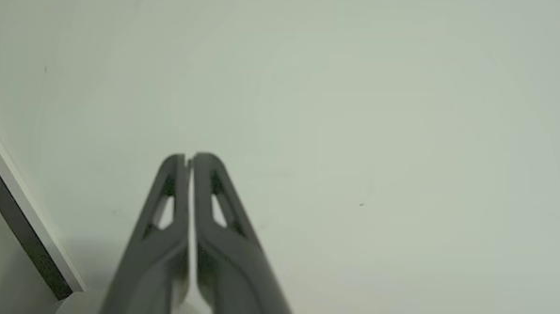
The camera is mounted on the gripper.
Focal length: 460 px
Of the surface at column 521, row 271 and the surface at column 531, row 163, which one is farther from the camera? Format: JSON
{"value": "surface at column 521, row 271"}
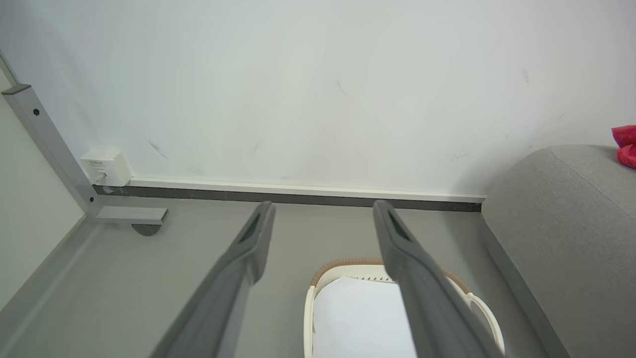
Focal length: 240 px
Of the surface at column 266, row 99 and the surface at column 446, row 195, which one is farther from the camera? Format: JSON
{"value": "surface at column 446, row 195"}
